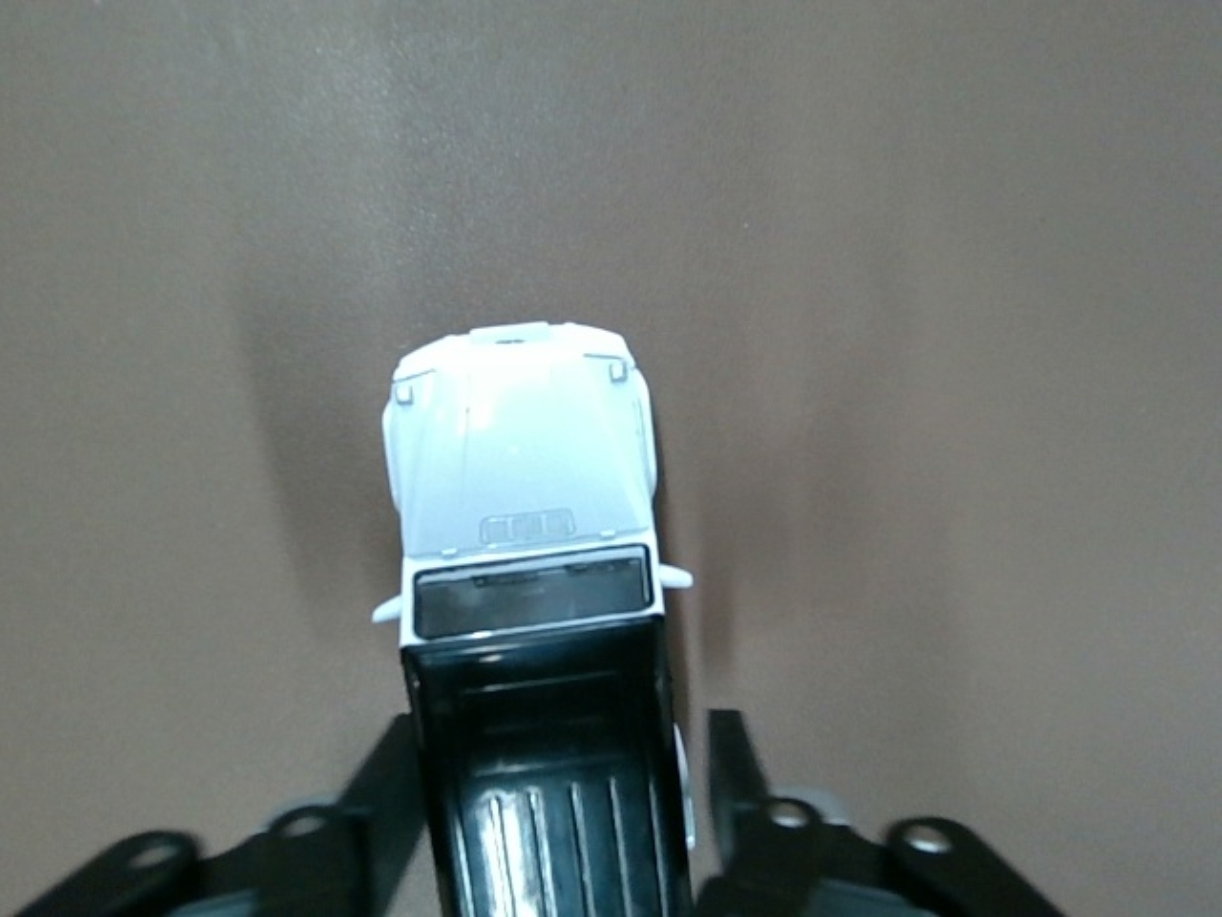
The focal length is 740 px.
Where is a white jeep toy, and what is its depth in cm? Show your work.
Position in the image: (526, 554)
Edges: (400, 623), (665, 618)
Size in pixels = sqrt((665 - 400)^2 + (623 - 618)^2) = 265 px
Real size ≈ 4.4 cm
Depth = focal length * real size / size in pixels = 740 * 4.4 / 265 = 12.3 cm
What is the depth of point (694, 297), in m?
0.165
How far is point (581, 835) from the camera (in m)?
0.124
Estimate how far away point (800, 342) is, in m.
0.168
